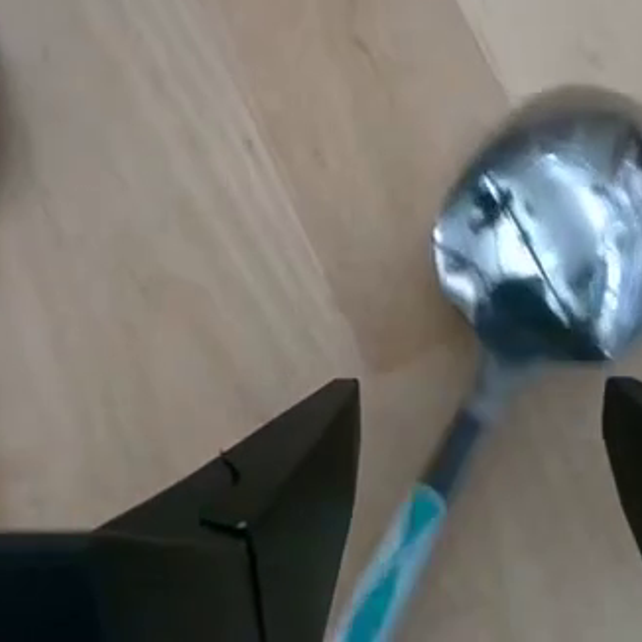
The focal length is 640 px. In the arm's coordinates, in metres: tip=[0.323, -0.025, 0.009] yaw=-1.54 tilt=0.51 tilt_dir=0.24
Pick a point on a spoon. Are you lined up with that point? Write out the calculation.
Spoon: at (552, 258)
Spot straight below the gripper: (481, 399)
Offset right in the picture: about 0.012 m
Offset up in the picture: about 0.024 m
Picture right, in the arm's axes = (cos(yaw), sin(yaw)) = (cos(-1.54), sin(-1.54)) = (0.031, -1.000)
Picture up, in the arm's axes = (-sin(yaw), cos(yaw)) = (1.000, 0.031)
Move = offset right * picture right + offset up * picture up = 0.012 * (0.031, -1.000) + 0.024 * (1.000, 0.031) = (0.024, -0.011) m
New position = tip + move = (0.323, -0.025) + (0.024, -0.011) = (0.347, -0.036) m
Distance to move = sqrt(0.024^2 + (-0.011)^2) = 0.026 m
Lined up (within 0.02 m)? 0.026 >= 0.02, so no
